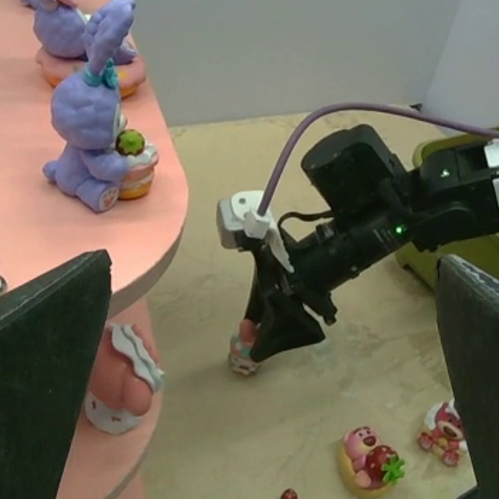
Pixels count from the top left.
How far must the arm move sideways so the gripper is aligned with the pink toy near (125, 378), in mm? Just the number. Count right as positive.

-89

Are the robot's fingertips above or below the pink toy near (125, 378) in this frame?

above

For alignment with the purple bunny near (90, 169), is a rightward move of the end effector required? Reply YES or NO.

NO

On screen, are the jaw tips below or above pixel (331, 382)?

above

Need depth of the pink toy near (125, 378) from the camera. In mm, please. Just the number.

306

